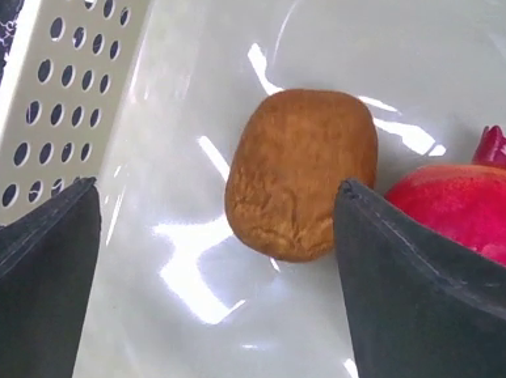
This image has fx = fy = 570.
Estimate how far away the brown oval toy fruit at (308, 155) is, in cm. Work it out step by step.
Real size ≈ 6.5 cm
Edge pixels: (274, 258), (330, 91)
Apparent size = √((330 - 274)² + (258 - 91)²) = 176 px
Distance = focal length × real size / apparent size = 570 × 6.5 / 176 = 21.1 cm
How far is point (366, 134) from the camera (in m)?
0.202
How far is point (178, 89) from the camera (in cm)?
25.4
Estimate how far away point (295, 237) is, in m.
0.203
